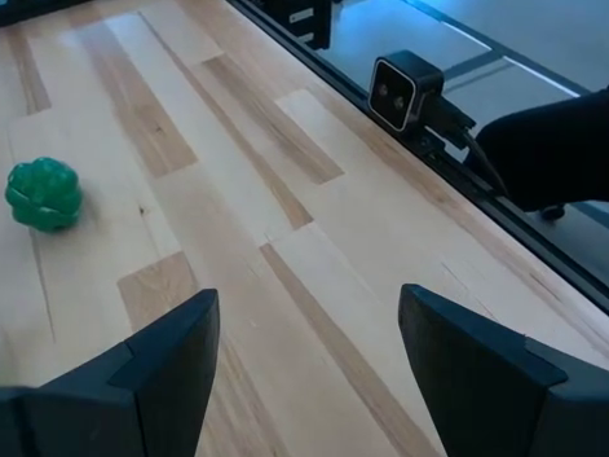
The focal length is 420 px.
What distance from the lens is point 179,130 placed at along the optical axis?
357 millimetres

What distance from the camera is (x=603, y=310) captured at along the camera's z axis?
25.2 cm

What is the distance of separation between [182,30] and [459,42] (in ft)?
6.695

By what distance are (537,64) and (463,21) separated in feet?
1.640

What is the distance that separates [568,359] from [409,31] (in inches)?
97.34

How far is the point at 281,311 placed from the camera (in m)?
0.249

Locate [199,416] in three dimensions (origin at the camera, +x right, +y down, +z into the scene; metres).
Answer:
(-0.022, 0.039, 0.085)

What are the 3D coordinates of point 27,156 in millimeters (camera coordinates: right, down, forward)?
(-238, -63, 340)

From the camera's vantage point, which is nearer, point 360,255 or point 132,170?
point 360,255

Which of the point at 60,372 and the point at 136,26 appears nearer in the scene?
the point at 60,372

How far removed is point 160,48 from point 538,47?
2.166m

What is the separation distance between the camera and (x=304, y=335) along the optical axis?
0.785 ft

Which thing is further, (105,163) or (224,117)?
(224,117)

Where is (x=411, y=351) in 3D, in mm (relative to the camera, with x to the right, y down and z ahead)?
(25, 29, 100)

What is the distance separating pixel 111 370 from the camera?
2.41 inches

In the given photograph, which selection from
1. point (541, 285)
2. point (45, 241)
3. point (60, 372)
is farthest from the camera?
point (45, 241)

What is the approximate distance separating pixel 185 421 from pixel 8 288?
25.1 centimetres

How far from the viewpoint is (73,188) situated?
0.276 m

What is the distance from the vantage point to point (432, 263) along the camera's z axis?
0.886 feet

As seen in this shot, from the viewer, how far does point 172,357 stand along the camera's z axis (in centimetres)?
6.8

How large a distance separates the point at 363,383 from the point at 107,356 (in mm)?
179

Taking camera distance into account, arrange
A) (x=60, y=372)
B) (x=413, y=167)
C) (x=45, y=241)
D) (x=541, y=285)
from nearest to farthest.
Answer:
(x=60, y=372) < (x=541, y=285) < (x=45, y=241) < (x=413, y=167)

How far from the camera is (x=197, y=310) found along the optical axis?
89 millimetres
